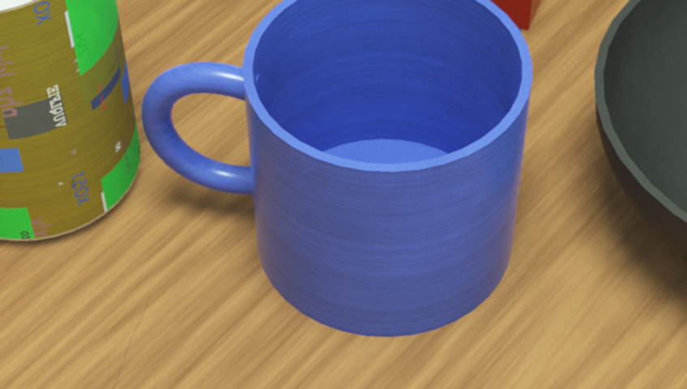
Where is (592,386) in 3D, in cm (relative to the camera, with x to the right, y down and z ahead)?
(7.9, 6.0, 46.5)

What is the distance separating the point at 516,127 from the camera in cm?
43.6

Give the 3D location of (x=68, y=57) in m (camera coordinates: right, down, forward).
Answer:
(-0.084, -0.042, 0.452)

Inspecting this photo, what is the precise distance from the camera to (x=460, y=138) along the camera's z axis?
0.516m

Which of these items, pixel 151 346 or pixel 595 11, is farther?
pixel 595 11

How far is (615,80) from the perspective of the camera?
50.3cm

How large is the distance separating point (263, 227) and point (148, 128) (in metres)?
0.050

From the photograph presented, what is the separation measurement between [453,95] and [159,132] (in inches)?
3.99

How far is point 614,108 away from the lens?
19.74 inches

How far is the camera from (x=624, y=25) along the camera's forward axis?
0.502 m

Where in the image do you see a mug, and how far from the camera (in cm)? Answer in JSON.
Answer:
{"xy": [378, 110], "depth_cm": 52.1}

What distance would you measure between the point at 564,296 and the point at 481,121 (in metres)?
0.065

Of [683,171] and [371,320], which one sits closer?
[371,320]

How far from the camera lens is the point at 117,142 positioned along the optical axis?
0.496m

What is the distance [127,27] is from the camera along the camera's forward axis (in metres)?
0.579

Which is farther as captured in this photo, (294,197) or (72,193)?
(72,193)

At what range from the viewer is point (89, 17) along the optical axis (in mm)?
452

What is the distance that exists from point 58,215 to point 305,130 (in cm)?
8.9
